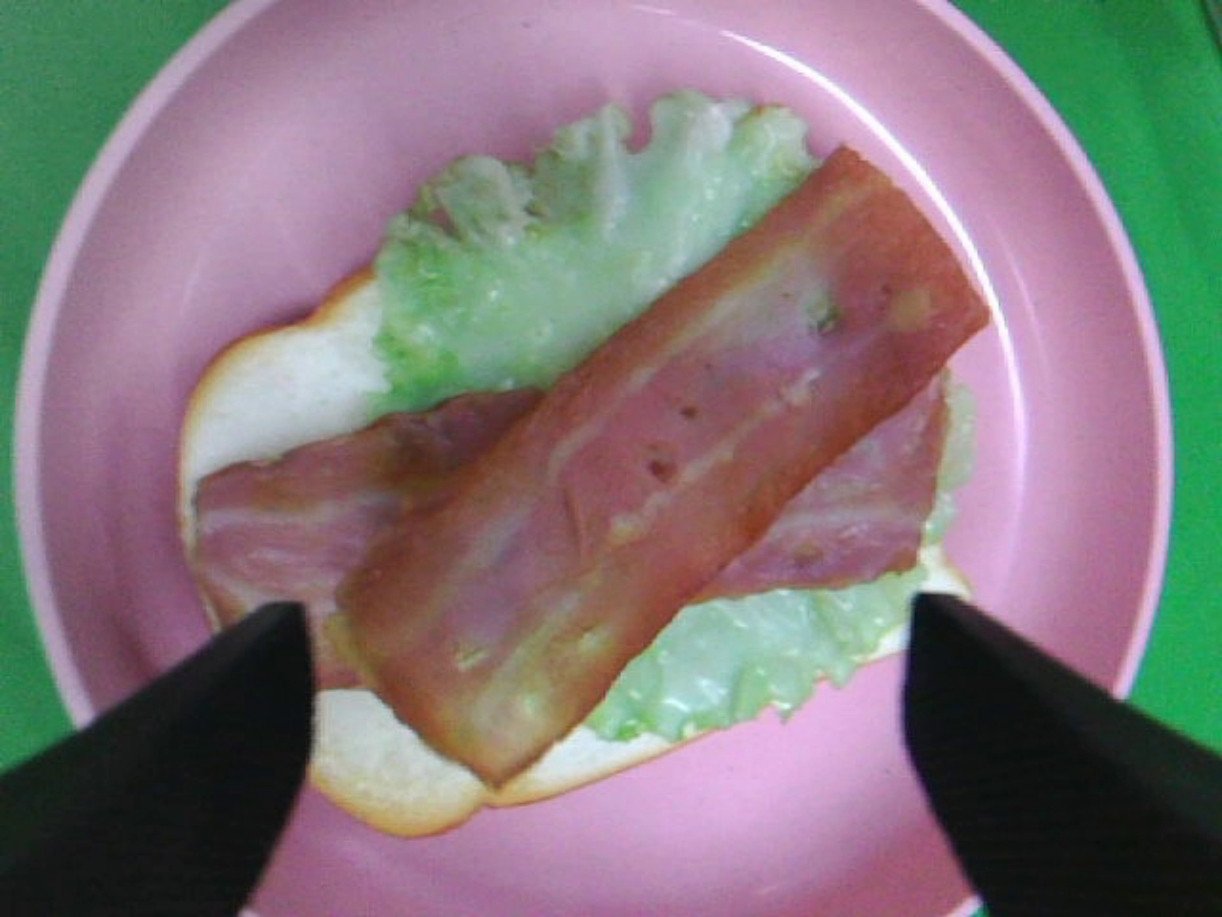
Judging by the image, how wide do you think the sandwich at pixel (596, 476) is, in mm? 143 mm
